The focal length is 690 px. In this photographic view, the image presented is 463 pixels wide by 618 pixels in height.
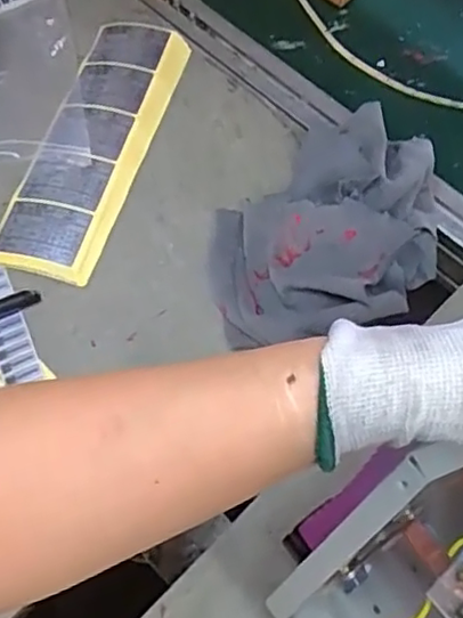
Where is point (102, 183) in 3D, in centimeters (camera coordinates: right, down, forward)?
(-11.2, -11.1, 61.2)

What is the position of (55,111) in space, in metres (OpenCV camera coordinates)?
(-0.163, -0.185, 0.649)

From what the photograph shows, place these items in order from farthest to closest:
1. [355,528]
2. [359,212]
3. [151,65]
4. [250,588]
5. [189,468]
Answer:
[151,65] > [359,212] > [250,588] > [355,528] > [189,468]

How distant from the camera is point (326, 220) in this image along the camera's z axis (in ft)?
1.781

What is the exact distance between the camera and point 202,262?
58.6cm

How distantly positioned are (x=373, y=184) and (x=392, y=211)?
0.027m

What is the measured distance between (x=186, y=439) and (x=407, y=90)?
1.717ft

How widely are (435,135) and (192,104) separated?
0.769 ft

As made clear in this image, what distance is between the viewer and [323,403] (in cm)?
24.9

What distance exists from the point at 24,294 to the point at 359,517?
1.134 ft

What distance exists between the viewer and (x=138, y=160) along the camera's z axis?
2.059ft

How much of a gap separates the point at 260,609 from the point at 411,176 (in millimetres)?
337

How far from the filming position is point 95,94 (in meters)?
0.649

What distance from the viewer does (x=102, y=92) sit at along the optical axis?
648 millimetres

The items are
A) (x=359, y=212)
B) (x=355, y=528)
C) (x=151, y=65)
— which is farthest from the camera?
(x=151, y=65)

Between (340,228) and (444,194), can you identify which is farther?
(444,194)

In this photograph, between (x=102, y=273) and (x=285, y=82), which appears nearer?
(x=102, y=273)

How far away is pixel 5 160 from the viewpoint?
23.68 inches

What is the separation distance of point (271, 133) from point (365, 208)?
15.1 cm

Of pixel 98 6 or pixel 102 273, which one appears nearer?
pixel 102 273

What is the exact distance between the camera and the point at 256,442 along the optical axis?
0.832 feet

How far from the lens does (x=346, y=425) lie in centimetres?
25.2

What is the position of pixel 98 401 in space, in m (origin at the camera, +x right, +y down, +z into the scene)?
(-0.047, 0.033, 0.258)
